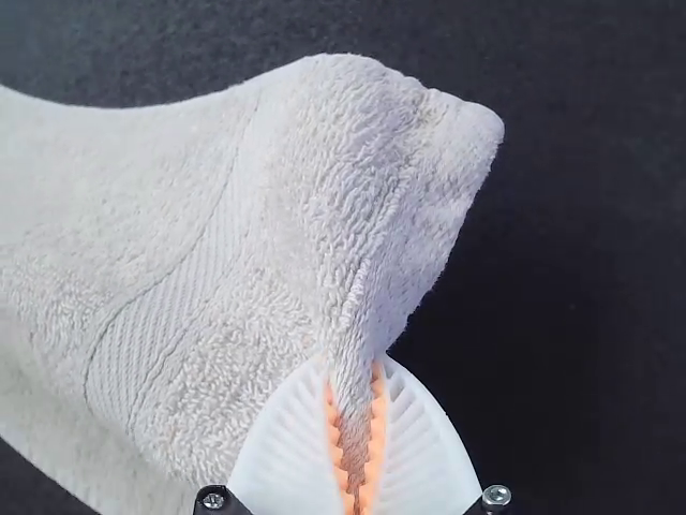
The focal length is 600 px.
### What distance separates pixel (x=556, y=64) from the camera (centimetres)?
20.5 cm

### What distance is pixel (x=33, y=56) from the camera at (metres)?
0.291 m

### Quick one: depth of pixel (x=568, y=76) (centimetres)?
20.3 cm

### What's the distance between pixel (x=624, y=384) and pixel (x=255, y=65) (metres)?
0.192 m

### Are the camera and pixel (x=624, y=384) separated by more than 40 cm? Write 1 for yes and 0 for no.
0

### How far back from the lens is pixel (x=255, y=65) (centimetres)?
23.8 cm

